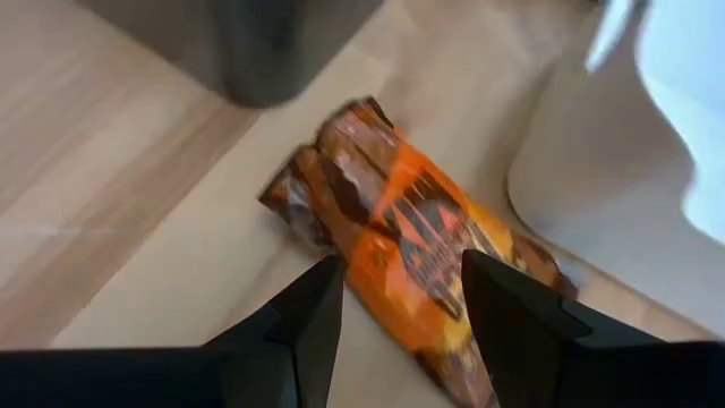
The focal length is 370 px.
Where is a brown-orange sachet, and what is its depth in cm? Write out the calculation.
Position in the image: (414, 245)
Endpoints: (365, 308), (471, 198)
Apparent span = sqrt((471 - 365)**2 + (308 - 198)**2) = 153 px
Real span ~ 6.0 cm
Depth = focal length * real span / apparent span = 370 * 6.0 / 153 = 14.5 cm
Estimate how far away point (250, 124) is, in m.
0.16
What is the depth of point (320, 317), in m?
0.07
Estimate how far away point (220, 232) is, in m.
0.14
